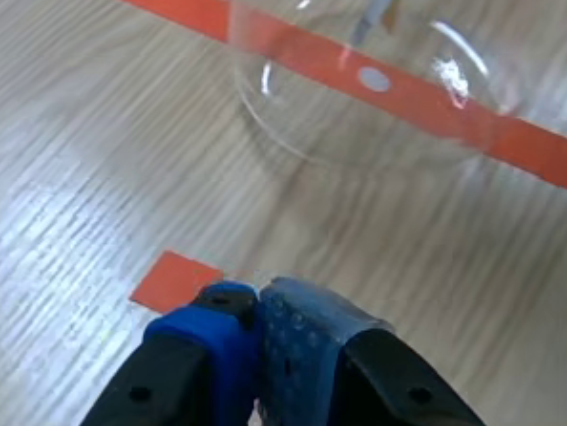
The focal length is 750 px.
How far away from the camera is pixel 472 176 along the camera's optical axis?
9.35 inches

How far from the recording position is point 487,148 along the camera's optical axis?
0.804 feet

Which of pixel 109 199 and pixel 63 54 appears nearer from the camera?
pixel 109 199

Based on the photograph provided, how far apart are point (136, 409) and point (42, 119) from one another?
0.576 ft

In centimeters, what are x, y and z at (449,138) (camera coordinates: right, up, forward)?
(5.1, 2.3, 24.4)

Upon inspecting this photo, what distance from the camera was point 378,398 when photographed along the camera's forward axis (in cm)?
9.2

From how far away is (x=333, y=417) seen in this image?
10.4 centimetres

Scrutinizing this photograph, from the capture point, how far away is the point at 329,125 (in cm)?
24.0

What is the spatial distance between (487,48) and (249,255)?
11.6 cm

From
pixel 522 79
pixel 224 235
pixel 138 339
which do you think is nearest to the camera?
pixel 138 339

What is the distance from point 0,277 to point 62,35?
10.2cm

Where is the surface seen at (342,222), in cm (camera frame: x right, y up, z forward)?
(1.7, -0.3, 22.4)

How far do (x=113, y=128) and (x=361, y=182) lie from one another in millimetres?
80

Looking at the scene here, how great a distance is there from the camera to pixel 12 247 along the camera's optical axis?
21.1 centimetres

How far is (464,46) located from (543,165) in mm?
51

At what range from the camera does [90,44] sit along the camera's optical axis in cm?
26.3

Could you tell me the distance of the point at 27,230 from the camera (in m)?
0.215

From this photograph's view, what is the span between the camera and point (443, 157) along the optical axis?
0.788 feet

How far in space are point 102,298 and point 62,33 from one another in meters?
0.112

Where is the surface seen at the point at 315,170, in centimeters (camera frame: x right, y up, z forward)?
(0.9, 1.2, 23.4)

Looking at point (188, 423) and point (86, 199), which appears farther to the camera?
point (86, 199)

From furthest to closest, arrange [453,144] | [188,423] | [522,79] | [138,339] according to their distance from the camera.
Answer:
1. [522,79]
2. [453,144]
3. [138,339]
4. [188,423]
